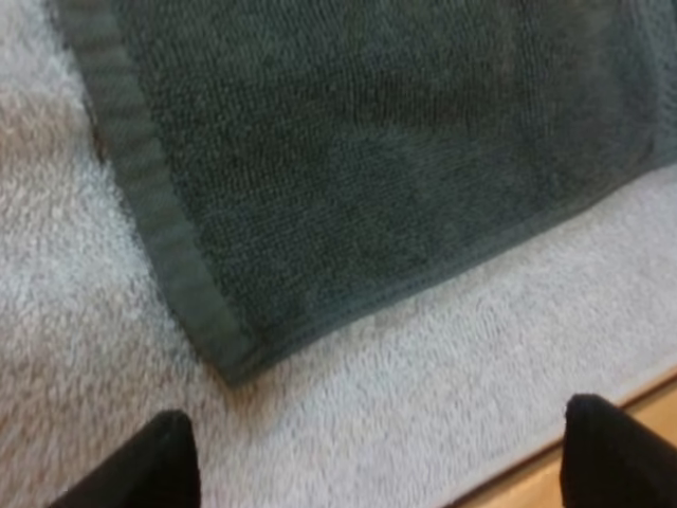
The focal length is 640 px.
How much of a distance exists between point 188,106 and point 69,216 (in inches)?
1.55

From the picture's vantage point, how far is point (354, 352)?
203 millimetres

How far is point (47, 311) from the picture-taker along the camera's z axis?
0.152 meters

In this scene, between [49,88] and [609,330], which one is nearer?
[49,88]

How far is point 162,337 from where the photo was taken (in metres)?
0.168

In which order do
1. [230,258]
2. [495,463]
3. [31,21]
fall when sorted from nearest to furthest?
[31,21]
[230,258]
[495,463]

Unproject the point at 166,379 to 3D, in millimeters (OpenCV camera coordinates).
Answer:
(-49, 30, 169)

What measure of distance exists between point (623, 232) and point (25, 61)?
0.232 metres

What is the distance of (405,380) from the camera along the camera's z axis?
0.215 meters

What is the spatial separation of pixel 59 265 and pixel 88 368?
0.085ft

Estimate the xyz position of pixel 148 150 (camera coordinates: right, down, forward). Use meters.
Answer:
(-0.051, -0.029, 0.161)

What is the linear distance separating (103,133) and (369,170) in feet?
0.251

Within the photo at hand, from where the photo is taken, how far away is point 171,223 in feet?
0.544

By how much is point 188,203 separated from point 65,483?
74 millimetres

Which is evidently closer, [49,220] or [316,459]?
[49,220]

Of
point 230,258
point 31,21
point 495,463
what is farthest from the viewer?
point 495,463

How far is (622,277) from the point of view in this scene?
0.278m

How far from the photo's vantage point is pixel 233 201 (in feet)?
0.567

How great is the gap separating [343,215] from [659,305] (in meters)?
0.178

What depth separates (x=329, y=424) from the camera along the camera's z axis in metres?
0.198

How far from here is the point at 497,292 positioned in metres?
0.237

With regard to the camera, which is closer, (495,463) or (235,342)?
(235,342)

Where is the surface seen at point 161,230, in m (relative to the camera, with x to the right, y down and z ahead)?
(-0.049, -0.009, 0.165)
